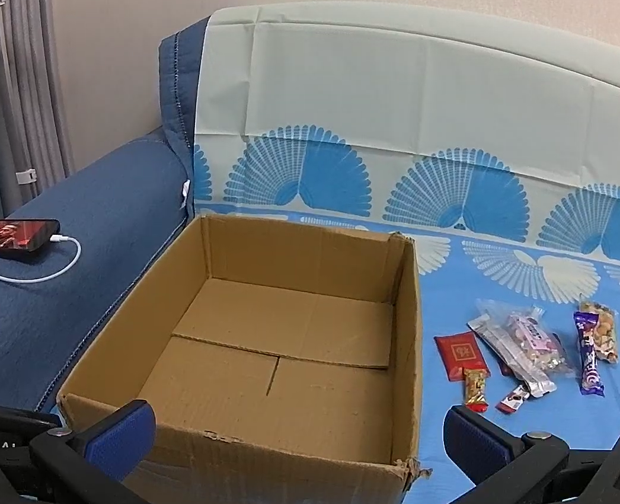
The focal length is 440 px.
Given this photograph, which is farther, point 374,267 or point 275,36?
point 275,36

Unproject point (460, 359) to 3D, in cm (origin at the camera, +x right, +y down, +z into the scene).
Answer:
(19.2, 13.2, 52.8)

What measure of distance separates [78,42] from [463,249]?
1.040 metres

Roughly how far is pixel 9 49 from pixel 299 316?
2.984 ft

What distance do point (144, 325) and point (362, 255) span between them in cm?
28.0

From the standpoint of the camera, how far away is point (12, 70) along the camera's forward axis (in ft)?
2.637

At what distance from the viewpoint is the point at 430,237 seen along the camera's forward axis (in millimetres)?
781

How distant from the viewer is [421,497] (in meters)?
0.361

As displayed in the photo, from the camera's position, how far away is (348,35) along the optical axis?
708mm

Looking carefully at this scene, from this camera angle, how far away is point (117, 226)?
581mm

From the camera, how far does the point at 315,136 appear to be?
2.525ft

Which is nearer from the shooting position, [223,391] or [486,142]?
[223,391]

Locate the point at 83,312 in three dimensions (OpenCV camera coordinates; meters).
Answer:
(-0.278, 0.068, 0.490)

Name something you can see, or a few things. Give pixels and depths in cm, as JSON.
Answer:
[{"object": "cardboard box", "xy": [245, 373], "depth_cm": 46.7}, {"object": "purple bar", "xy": [587, 359], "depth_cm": 48.9}]

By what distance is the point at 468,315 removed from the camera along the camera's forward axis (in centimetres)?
60.7

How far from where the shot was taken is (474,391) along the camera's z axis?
47.2 cm

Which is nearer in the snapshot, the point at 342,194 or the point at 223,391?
the point at 223,391

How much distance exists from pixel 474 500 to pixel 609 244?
872 mm
